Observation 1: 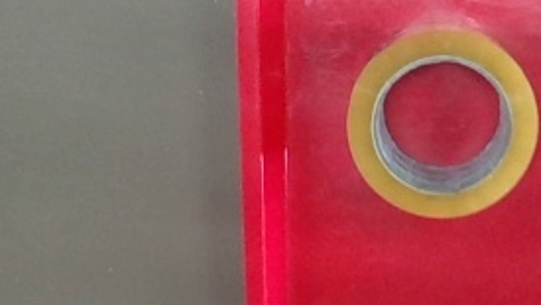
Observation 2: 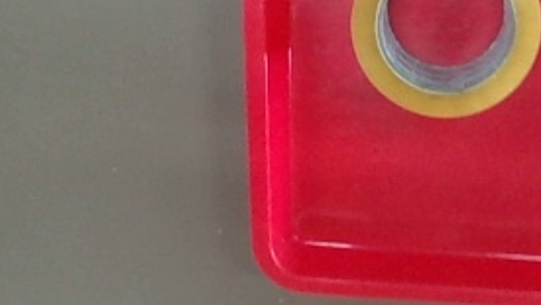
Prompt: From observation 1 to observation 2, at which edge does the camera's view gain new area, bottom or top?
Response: bottom

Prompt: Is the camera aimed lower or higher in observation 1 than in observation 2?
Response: higher

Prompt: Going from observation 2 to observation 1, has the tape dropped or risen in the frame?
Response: dropped

